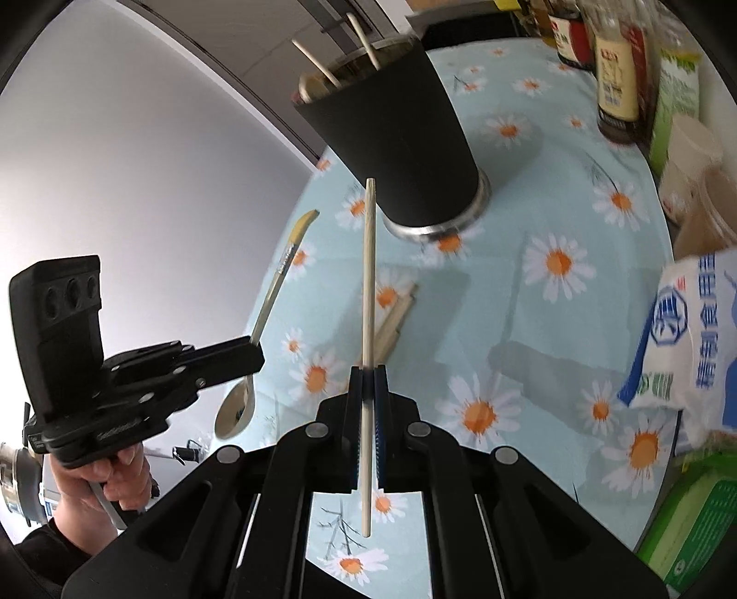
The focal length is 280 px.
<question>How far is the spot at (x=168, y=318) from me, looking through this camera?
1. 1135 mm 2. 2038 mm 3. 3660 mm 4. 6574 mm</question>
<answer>1.</answer>
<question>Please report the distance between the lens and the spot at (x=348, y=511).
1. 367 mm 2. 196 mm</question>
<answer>2.</answer>
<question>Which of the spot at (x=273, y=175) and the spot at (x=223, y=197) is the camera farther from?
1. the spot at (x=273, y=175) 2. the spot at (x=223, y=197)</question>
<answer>1.</answer>
